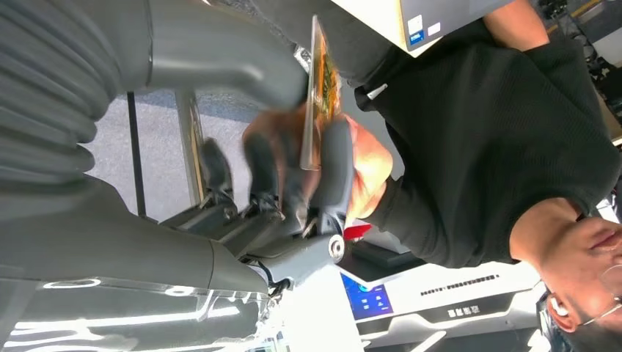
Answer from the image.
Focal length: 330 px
- Based on this photo, what's the distance between the spot at pixel [476, 119] and the spot at pixel [463, 114], in cm? Tell me briefly.
- Just about 2.4 cm.
- Distance of the spot at pixel [463, 114] from the lens, in cm? Tell me briefly.
- Roughly 59.4 cm.
- What's the camera's distance to the spot at pixel [512, 96], in cm? Tell me briefly.
- Estimated at 57.4 cm.
- What depth would a depth sensor at the camera report for the spot at pixel [463, 144], in cm? Tell me briefly.
- Estimated at 59.6 cm.
- Estimate how far from the lens the spot at pixel [474, 147] is. Answer in cm. Tell me briefly.
- Roughly 59.2 cm.
- How far apart are the spot at pixel [512, 96] and the spot at pixel [463, 144] in real space, point to point, in cm? Tell me briefly.
- roughly 11.4 cm
- camera to the spot at pixel [476, 119] distance pls
Answer in cm. Tell me briefly.
- Roughly 58.8 cm.
- Is the spot at pixel [463, 127] less than 30 cm out from the lens? (Y/N)
- N
